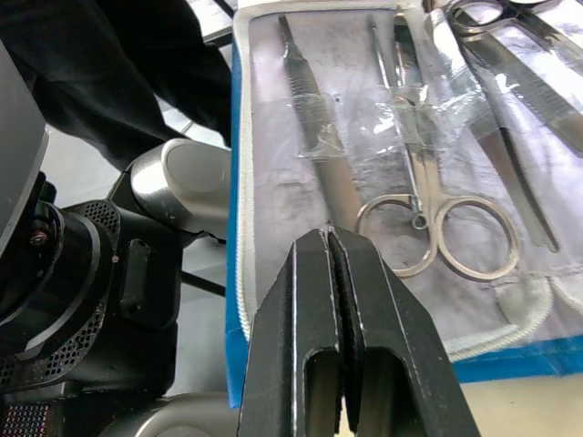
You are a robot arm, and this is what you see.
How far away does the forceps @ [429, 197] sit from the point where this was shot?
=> The estimated depth of the forceps @ [429, 197] from the camera is 10.9 cm.
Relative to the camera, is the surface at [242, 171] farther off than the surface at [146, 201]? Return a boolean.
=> false
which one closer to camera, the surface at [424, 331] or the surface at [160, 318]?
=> Looking at the surface at [424, 331] and the surface at [160, 318], what sits nearer the lens is the surface at [424, 331].
